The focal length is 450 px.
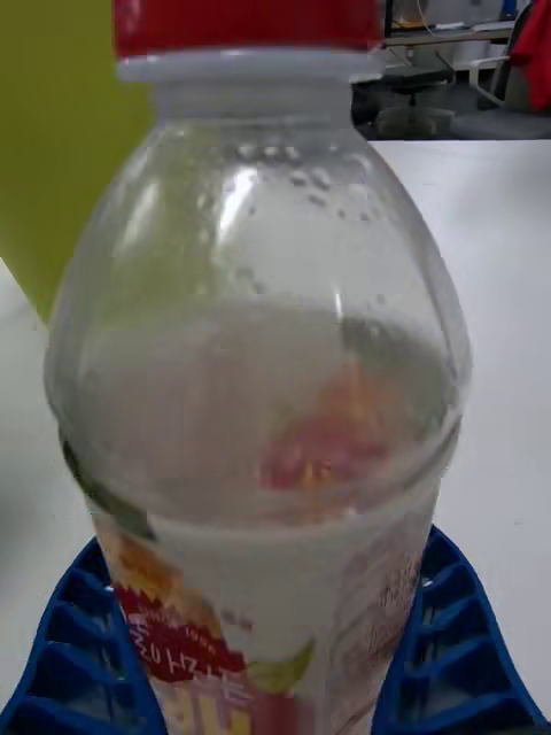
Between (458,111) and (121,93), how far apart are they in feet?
9.62

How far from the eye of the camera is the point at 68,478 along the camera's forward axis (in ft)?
0.82

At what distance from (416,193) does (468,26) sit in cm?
301.6

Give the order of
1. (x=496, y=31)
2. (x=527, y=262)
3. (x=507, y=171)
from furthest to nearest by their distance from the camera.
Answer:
(x=496, y=31)
(x=507, y=171)
(x=527, y=262)

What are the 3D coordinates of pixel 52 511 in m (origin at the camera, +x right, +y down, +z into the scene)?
(-0.116, 0.074, 0.234)

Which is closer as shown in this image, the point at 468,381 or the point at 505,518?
the point at 505,518

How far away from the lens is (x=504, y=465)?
0.23 m

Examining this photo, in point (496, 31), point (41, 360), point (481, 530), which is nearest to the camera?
point (481, 530)

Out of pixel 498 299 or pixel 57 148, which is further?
pixel 498 299

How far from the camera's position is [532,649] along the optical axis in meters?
0.17

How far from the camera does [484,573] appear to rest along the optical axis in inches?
7.46

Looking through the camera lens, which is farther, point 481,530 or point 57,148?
point 57,148

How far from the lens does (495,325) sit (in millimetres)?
314

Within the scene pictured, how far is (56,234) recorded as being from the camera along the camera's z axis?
0.944 feet

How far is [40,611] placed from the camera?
19.5 centimetres

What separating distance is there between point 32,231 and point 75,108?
85 millimetres

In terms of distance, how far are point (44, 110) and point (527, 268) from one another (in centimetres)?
35.7

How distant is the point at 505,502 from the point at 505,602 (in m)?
0.05

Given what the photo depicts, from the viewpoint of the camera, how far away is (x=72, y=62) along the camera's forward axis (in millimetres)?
226

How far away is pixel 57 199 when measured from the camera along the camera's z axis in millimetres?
271

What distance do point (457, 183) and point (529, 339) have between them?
0.30 m

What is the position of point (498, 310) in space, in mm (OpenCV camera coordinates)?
(163, -43, 326)

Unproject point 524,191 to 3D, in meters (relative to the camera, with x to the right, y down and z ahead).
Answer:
(0.270, -0.193, 0.482)
